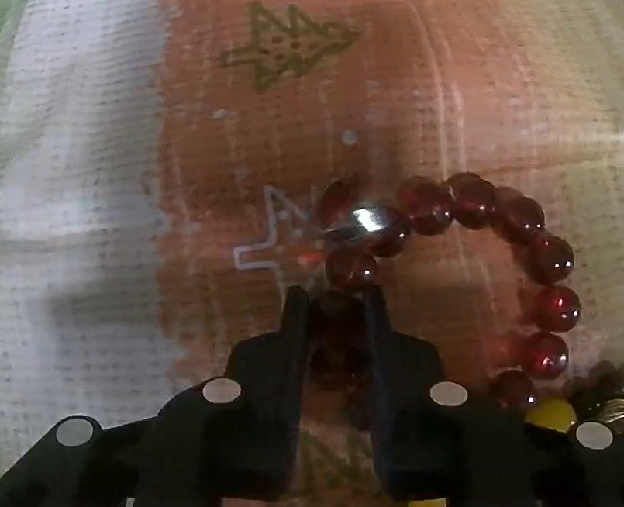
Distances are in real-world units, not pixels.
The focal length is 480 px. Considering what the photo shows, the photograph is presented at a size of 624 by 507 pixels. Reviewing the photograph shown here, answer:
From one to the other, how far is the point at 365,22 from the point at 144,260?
0.310 feet

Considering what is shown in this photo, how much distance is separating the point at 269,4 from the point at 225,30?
0.016 metres

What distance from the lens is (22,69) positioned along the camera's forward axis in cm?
13.9

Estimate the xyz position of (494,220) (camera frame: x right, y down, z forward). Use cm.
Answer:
(4.8, -0.8, 11.8)

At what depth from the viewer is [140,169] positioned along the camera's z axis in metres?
0.126

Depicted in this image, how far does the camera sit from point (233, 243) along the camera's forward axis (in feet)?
0.404

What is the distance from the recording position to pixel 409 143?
12.3cm

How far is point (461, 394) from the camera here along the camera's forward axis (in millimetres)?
79

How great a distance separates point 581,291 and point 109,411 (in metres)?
0.131

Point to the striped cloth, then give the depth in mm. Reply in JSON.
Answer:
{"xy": [93, 50], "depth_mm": 138}

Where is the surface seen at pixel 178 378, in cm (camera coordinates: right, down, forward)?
(-3.4, 3.3, 11.8)

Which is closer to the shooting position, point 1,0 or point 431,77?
point 431,77

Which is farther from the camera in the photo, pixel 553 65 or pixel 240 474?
pixel 553 65

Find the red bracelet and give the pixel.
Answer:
[488, 267]

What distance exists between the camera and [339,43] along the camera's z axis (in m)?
0.130

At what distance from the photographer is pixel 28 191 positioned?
12.8 cm

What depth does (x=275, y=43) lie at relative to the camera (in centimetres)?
13.3

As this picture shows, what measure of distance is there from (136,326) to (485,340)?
9.1 cm

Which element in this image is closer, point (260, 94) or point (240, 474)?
point (240, 474)

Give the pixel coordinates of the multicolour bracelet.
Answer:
[608,414]
